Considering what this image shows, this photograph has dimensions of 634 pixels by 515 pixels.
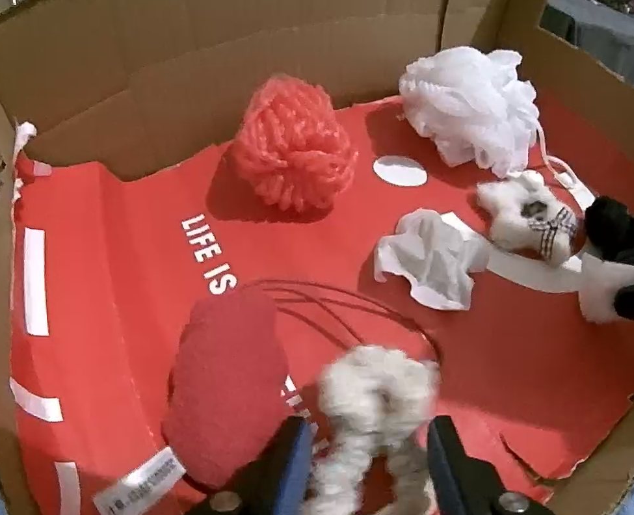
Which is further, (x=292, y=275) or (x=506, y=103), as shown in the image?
(x=506, y=103)

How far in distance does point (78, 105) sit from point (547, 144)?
31.0 cm

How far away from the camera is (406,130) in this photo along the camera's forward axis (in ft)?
0.841

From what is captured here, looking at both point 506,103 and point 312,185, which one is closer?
point 312,185

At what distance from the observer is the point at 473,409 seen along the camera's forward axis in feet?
0.450

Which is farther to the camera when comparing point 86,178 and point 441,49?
point 441,49

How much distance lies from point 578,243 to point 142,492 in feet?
0.797

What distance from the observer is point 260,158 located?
17.8 centimetres

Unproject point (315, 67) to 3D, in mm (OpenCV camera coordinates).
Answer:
(-4, -124, 240)

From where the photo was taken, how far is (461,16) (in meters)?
0.247

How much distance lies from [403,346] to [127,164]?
0.190 meters

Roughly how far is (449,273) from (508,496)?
10.2cm

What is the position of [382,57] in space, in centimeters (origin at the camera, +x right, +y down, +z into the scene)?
(4.1, -14.3, 25.4)

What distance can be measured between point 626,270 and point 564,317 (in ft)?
0.130

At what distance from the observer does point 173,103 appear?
211 millimetres

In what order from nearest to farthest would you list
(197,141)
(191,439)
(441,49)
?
(191,439), (197,141), (441,49)

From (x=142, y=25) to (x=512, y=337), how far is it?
0.778 ft

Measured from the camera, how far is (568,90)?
0.240 meters

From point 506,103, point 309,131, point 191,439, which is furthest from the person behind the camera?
point 506,103

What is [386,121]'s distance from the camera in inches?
10.32

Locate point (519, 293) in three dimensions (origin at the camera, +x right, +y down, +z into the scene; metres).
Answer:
(0.096, 0.015, 0.172)

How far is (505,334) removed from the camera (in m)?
0.158

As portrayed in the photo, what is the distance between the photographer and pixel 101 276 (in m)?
0.159
